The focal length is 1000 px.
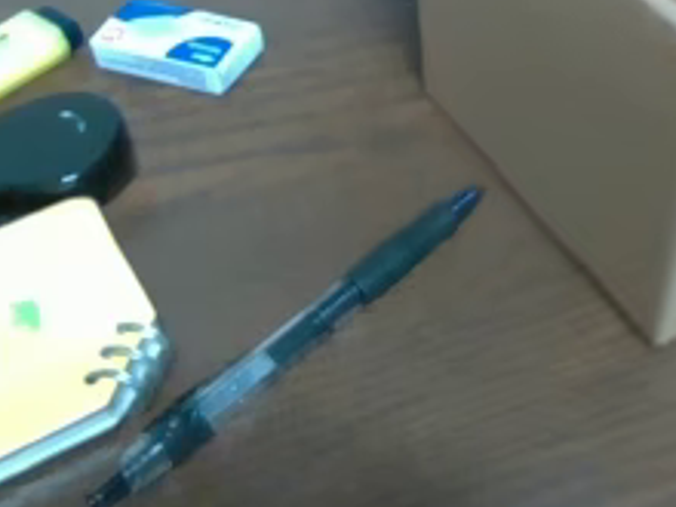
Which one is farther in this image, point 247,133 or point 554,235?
point 247,133

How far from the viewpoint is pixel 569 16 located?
0.239m

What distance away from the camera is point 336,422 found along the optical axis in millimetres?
265

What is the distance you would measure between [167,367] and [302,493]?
2.23 inches

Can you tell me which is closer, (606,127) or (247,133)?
(606,127)

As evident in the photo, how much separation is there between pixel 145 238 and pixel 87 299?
39mm

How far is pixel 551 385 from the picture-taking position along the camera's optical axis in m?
0.265

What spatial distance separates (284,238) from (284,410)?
0.207 feet

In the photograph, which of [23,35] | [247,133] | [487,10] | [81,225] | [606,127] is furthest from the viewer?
[23,35]

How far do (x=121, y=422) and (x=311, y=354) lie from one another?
53mm

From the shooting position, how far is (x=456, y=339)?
27.9 cm

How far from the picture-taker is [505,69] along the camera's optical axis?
0.935 feet

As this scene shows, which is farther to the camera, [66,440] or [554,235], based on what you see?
[554,235]

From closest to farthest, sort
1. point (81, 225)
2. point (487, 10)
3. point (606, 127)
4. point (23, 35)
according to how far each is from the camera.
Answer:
point (606, 127) < point (487, 10) < point (81, 225) < point (23, 35)

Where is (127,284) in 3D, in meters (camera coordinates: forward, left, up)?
(0.288, 0.058, -0.008)

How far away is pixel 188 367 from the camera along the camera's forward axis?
28.4 centimetres

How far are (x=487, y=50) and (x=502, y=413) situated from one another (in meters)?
0.106

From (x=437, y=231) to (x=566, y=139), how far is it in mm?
54

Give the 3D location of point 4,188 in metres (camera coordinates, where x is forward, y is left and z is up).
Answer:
(0.319, 0.100, 0.020)

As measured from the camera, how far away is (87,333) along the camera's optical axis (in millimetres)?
278

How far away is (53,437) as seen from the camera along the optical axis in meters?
0.260

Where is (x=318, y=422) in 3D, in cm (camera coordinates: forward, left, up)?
(26.6, 0.4, -4.4)

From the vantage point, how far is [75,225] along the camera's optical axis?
1.004 ft
